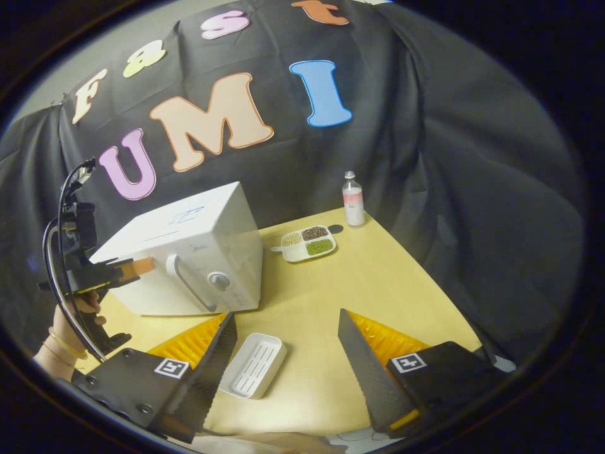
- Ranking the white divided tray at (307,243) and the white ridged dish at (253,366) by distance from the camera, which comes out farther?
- The white divided tray.
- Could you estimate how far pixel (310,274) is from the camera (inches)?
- 19.0 inches.
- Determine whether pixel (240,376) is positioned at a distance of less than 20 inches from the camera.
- Yes.
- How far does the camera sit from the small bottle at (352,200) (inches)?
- 22.8 inches.
